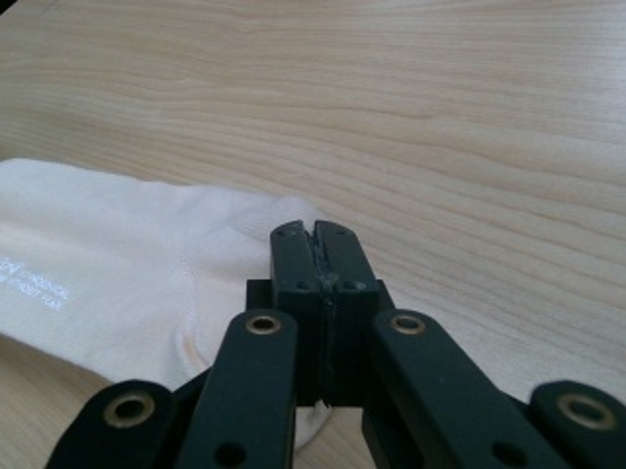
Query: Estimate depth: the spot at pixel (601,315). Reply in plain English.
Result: Maybe 0.135 meters.
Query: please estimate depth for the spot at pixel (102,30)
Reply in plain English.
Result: Close to 0.329 meters.
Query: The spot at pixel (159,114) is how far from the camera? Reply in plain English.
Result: 0.246 meters.
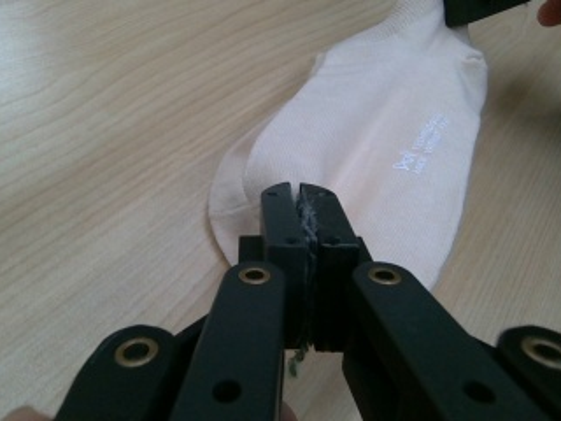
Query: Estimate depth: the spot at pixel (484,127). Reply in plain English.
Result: Maybe 0.249 meters.
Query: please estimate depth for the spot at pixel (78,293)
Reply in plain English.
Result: Close to 0.127 meters.
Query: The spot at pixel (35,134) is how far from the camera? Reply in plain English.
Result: 0.155 meters.
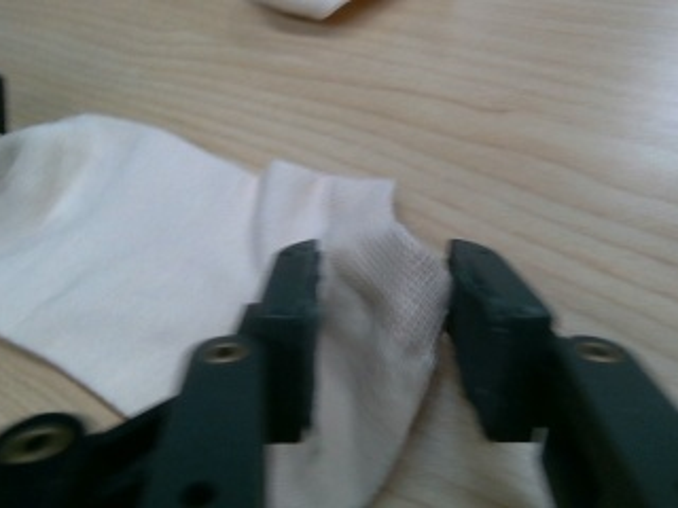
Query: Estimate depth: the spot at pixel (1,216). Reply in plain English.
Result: Maybe 0.167 meters.
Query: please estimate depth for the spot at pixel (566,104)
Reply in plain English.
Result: Close to 0.148 meters.
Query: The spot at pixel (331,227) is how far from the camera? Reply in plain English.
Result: 0.119 meters.
